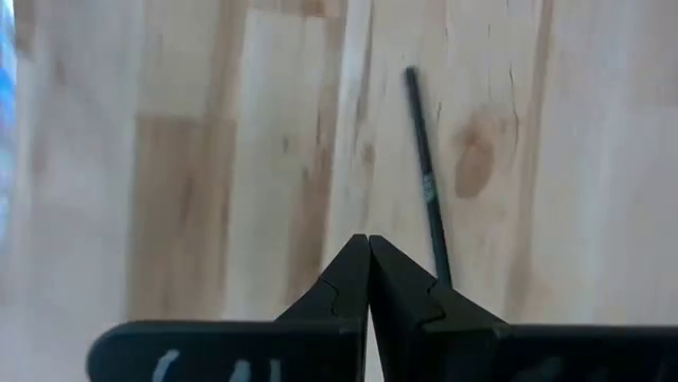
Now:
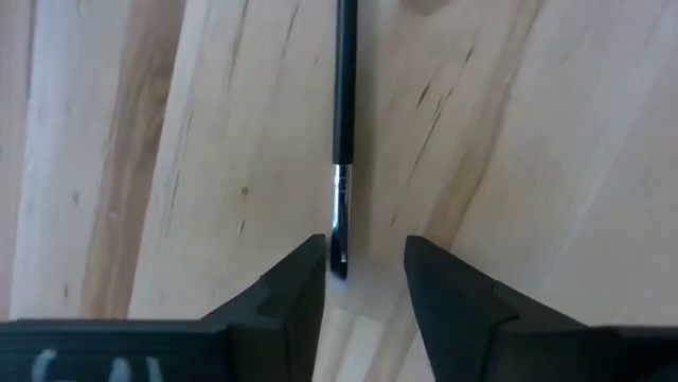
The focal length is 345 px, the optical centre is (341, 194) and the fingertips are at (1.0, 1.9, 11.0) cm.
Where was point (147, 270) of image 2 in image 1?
out of view
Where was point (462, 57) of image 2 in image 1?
[498, 217]
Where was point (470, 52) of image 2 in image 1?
[502, 213]
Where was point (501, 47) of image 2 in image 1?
[518, 207]
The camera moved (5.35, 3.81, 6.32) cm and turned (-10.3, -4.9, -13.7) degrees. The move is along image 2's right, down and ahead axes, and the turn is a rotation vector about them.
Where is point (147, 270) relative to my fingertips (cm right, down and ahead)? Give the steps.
Same point in image 1: out of view, so can't triangulate
Depth by eye ≈ 11.5 cm
Right of the camera = (x - centre x) * depth / focal length = (147 - 341) * 11.5 / 345 = -6.5 cm
Down from the camera = (y - centre y) * depth / focal length = (270 - 194) * 11.5 / 345 = 2.5 cm
Offset = (right, down, depth) - fingertips = (-6.5, 2.5, 11.5) - (1.0, 1.9, 11.0) = (-7.5, 0.6, 0.5) cm
Between the fingers? no
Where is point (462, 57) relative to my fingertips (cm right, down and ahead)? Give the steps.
Same point in image 1: (498, 217)
Lens distortion: small
Corrected for the turn = (498, 217) rotated by (10.3, 4.9, 13.7) degrees = (531, 197)
Parallax in y = 197 - 57 = 140 px
Pixels from centre = 197 - 194 = 3 px
Depth = (focal length * move down - pixels from centre * move ahead) / parallax = (345 * 3.81 - 3 * 6.32) / 140 = (1314.45 - 18.96) / 140 = 1295.49 / 140 = 9.3 cm
Right of the camera = (x - centre x) * depth / focal length = (462 - 341) * 9.3 / 345 = 3.3 cm
Down from the camera = (y - centre y) * depth / focal length = (57 - 194) * 9.3 / 345 = -3.7 cm
Offset = (right, down, depth) - fingertips = (3.3, -3.7, 9.3) - (1.0, 1.9, 11.0) = (2.3, -5.6, -1.7) cm
Between the fingers? no
